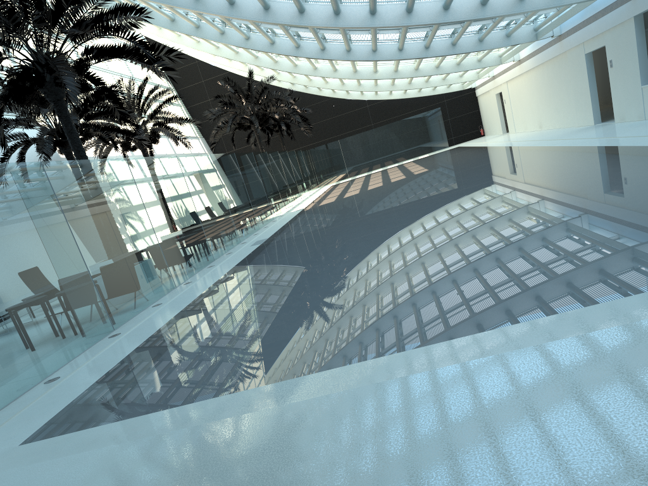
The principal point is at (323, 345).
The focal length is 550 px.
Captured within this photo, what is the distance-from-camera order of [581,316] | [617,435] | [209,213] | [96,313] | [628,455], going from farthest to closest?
[209,213] → [96,313] → [581,316] → [617,435] → [628,455]

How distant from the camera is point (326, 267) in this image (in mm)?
8663

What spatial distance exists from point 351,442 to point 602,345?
1.59m

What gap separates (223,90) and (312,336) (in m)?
38.5

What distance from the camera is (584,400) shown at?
275 centimetres

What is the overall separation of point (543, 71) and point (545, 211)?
61.3ft

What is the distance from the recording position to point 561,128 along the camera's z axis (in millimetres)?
22251

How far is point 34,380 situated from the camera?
6.71 m

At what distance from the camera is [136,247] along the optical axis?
33.1 ft

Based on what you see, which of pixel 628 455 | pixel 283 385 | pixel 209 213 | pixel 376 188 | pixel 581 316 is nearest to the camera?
pixel 628 455

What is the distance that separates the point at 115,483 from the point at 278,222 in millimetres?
17624

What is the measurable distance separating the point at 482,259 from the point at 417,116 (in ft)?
112

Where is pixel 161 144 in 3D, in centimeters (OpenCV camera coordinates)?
(-927, -1148, 3150)

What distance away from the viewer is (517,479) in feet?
7.62

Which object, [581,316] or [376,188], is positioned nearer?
[581,316]

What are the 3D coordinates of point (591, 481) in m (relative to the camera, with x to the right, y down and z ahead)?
(1.06, 0.54, 2.18)

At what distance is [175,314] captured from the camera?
874 centimetres

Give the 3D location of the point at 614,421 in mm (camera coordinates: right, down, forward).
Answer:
(1319, 346, 2508)

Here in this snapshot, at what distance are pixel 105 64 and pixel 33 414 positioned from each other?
29.8 metres

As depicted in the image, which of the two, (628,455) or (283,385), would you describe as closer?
(628,455)

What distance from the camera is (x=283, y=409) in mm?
3765

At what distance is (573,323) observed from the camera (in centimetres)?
375

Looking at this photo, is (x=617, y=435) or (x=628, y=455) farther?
(x=617, y=435)
